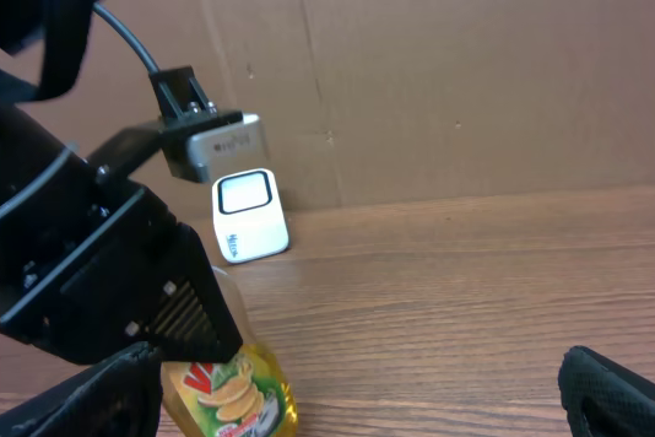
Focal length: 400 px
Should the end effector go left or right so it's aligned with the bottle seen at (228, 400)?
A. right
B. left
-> B. left
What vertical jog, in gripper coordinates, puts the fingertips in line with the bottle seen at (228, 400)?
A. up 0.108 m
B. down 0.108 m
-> B. down 0.108 m
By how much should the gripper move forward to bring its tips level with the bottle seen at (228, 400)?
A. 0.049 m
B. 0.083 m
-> B. 0.083 m
